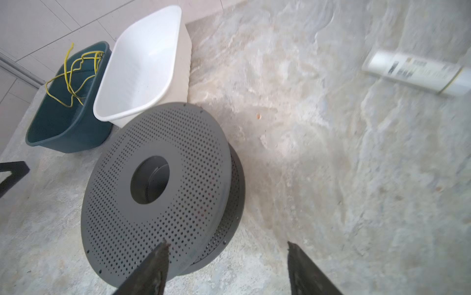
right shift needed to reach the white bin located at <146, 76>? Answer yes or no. no
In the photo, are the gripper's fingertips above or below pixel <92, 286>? above
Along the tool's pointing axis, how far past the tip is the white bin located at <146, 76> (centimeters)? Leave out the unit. 36.6
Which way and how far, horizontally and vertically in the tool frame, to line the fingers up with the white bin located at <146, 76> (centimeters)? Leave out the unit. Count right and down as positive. -18.3, -7.5
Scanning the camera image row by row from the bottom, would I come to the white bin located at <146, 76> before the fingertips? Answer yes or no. no
